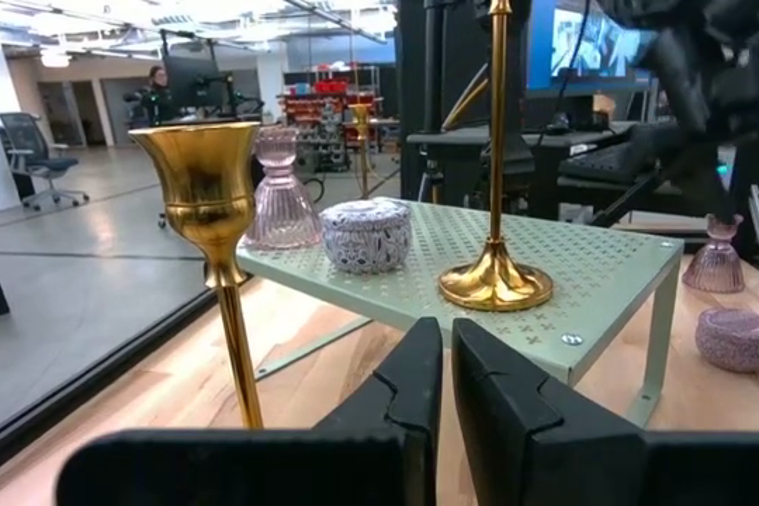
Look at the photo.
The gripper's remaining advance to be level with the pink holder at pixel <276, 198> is 0.26 meters.
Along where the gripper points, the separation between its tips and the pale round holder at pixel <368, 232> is 0.19 meters.
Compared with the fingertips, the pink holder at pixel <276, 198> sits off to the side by 0.11 meters left.
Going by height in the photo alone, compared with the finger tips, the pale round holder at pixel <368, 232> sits higher.
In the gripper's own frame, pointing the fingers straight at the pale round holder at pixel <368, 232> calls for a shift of 0.03 meters left and 0.03 meters down.
